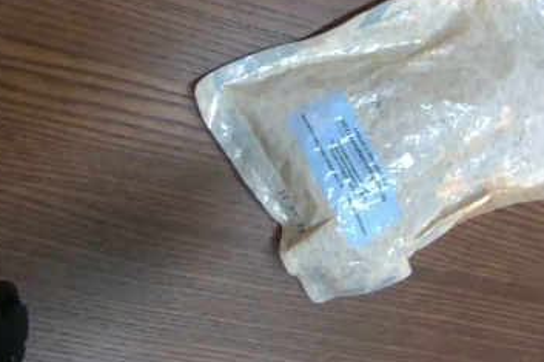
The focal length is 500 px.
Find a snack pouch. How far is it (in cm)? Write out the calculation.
Position in the image: (418, 119)
Opposite edges: (375, 6), (479, 212)
Apparent span = √((479 − 375)² + (212 − 6)²) = 231 px
True span ≈ 13.1 cm
Distance = focal length × true span ÷ apparent span = 500 × 13.1 ÷ 231 = 28.4 cm
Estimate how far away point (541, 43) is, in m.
0.283
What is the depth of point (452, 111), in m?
0.264
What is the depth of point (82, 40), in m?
0.251
